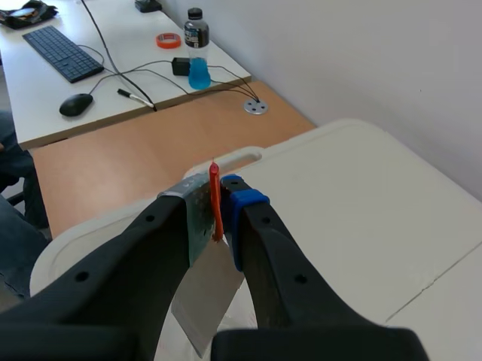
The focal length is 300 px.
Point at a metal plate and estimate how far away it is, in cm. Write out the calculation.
Position in the image: (254, 108)
Opposite edges: (244, 107), (267, 107)
Apparent size = 267 - 244 = 23 px
Real size ≈ 7.0 cm
Distance from the camera = focal length * real size / apparent size = 300 * 7.0 / 23 = 91.3 cm
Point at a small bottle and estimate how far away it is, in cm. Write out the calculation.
Position in the image: (196, 29)
Opposite edges: (188, 48), (207, 48)
Apparent size = 207 - 188 = 19 px
Real size ≈ 5.3 cm
Distance from the camera = focal length * real size / apparent size = 300 * 5.3 / 19 = 83.7 cm
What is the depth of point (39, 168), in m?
0.682
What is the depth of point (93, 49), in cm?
102.5
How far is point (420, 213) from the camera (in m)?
0.395
